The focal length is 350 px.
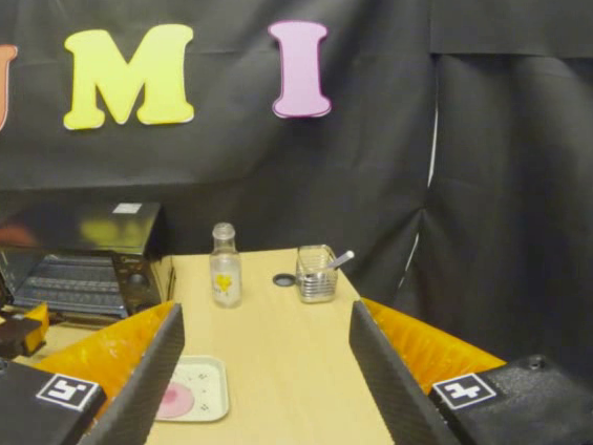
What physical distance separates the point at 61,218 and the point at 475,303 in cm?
108.4

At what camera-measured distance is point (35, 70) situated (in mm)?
593

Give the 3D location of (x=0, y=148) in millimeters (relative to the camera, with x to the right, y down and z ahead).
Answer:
(-767, -188, 597)

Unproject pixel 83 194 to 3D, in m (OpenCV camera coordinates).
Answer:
(-0.569, -0.068, 0.767)

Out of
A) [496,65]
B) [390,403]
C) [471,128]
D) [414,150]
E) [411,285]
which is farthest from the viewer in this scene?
[411,285]

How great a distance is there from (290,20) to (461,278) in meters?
0.982

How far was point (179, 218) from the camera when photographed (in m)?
0.869

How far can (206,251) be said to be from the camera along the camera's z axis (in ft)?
3.023

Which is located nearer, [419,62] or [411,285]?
[419,62]

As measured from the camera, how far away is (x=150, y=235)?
1.760ft

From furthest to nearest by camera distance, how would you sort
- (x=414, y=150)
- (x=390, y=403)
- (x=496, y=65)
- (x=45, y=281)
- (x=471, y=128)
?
1. (x=414, y=150)
2. (x=471, y=128)
3. (x=496, y=65)
4. (x=45, y=281)
5. (x=390, y=403)

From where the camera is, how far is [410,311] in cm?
114.6

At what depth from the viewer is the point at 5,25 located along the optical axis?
479 mm

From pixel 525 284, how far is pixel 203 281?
810 mm

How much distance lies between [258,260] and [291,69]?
0.573m

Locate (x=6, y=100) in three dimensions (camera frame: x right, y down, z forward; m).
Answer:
(-0.763, -0.339, 0.577)

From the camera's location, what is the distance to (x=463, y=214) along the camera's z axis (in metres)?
0.901

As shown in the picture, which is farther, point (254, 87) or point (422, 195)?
point (422, 195)

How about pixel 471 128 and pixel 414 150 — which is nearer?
pixel 471 128

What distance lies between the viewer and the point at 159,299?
0.528 metres

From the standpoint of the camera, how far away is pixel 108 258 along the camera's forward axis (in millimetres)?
470

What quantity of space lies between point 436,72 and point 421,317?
924 millimetres

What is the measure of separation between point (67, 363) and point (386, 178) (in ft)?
3.234
